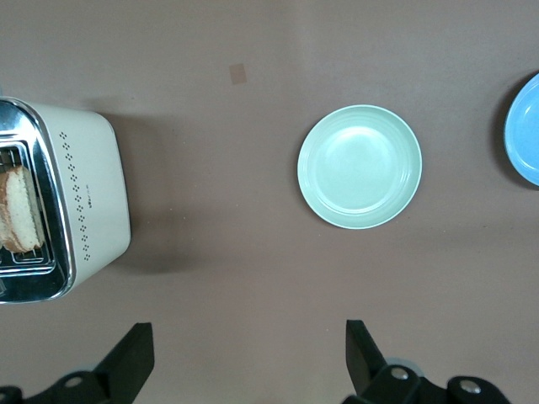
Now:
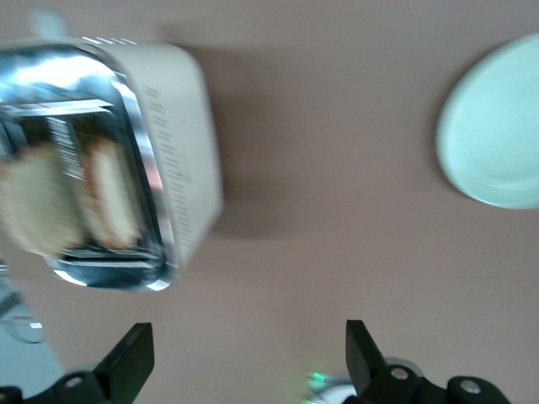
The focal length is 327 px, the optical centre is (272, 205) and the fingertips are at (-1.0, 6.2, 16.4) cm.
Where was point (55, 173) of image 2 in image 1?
out of view
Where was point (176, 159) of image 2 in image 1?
[77, 185]
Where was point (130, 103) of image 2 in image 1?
[41, 140]
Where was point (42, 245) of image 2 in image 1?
out of view
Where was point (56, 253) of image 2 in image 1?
out of view
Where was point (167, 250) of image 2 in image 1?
[61, 257]
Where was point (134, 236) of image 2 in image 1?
[32, 243]
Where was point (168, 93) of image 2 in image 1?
[76, 138]
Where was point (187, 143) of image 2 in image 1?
[91, 177]
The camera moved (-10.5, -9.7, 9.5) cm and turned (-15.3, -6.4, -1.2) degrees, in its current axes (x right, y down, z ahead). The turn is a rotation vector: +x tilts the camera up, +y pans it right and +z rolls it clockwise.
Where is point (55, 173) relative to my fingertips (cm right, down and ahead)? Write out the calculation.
In image 1: out of view, so can't triangulate
Estimated depth ~ 30.3 cm
Right of the camera ~ -20.3 cm
Down from the camera ~ -3.0 cm
Offset = (right, down, depth) - fingertips = (-20.3, -3.0, 30.3) - (-1.0, 6.2, 16.4) = (-19.3, -9.2, 13.9) cm
Is that point where the fingertips would close? no
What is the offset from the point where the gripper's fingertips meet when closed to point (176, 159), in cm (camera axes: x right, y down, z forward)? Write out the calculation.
In image 1: (77, 185)
Lens distortion: small
Without the rotation = (77, 185) rotated by (15.3, 6.4, 1.2) degrees = (116, 94)
Disparity in y = 94 - 159 = -65 px
Pixels from centre = 94 - 205 = -111 px
Depth = (focal length * move down - pixels from centre * move ahead) / disparity = (327 * (-9.7) - (-111) * 9.5) / (-65) = (-3171.9 - (-1054.5)) / (-65) = -2117.4 / (-65) = 32.6 cm
Right of the camera = (x - centre x) * depth / focal length = (176 - 272) * 32.6 / 327 = -9.6 cm
Down from the camera = (y - centre y) * depth / focal length = (159 - 205) * 32.6 / 327 = -4.6 cm
Offset = (right, down, depth) - fingertips = (-9.6, -4.6, 32.6) - (-1.0, 6.2, 16.4) = (-8.6, -10.8, 16.2) cm
Is that point where the fingertips would close? no
